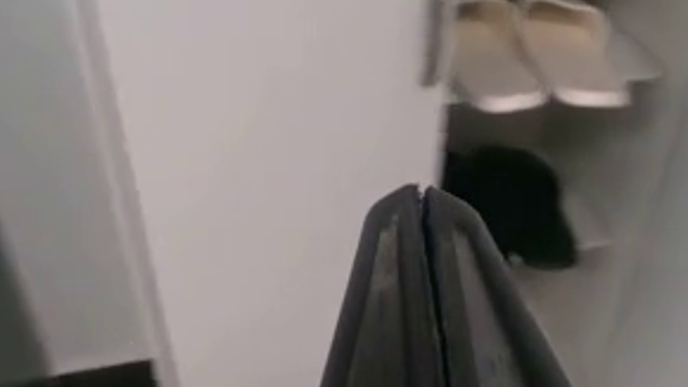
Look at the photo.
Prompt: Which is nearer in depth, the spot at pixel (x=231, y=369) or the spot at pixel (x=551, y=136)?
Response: spot at pixel (x=231, y=369)

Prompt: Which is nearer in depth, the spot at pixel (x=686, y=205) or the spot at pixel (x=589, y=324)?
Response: spot at pixel (x=686, y=205)

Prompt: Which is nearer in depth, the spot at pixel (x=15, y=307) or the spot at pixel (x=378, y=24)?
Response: spot at pixel (x=378, y=24)

